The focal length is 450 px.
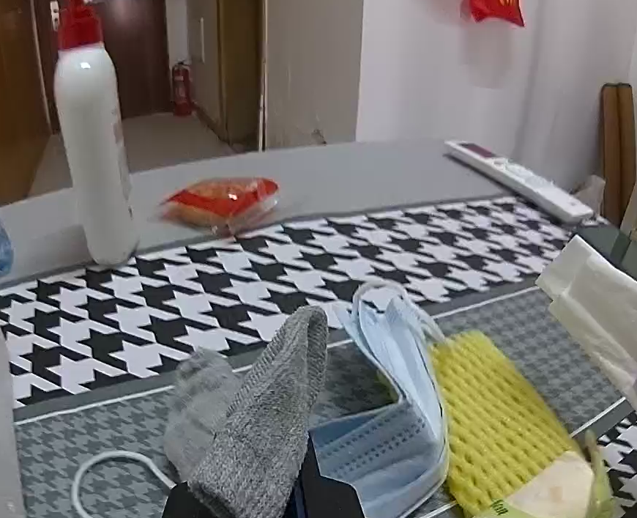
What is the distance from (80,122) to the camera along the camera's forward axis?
0.23 metres

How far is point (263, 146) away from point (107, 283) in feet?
6.52

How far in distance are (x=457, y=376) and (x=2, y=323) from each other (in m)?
0.27

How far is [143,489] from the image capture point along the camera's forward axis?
15.4 centimetres

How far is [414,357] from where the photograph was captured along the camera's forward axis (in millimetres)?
183

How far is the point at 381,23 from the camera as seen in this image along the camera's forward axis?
1210 millimetres

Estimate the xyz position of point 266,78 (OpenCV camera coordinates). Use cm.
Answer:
(-21.3, -83.3, 194.9)

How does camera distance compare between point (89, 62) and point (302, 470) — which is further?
point (89, 62)

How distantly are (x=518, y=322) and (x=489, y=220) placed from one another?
0.14 m

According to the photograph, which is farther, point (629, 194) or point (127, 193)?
point (629, 194)

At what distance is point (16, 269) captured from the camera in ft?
0.91

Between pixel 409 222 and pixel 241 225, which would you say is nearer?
pixel 241 225

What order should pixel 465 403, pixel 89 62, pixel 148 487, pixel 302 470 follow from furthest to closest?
pixel 89 62, pixel 465 403, pixel 148 487, pixel 302 470

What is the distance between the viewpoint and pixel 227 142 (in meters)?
2.79

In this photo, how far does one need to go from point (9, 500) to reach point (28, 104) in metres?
3.09

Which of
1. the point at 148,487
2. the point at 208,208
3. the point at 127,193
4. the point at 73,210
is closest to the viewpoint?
the point at 148,487

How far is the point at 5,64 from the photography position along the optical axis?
1826 mm

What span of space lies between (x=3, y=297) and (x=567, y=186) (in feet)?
7.46

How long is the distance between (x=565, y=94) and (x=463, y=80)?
0.62 m

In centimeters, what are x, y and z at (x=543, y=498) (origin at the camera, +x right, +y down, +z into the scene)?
(8.0, 7.7, 12.4)

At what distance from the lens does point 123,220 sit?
27.4cm

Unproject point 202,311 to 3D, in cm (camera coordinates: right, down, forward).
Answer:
(-6.6, 3.0, 25.1)

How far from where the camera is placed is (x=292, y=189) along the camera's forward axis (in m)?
0.40
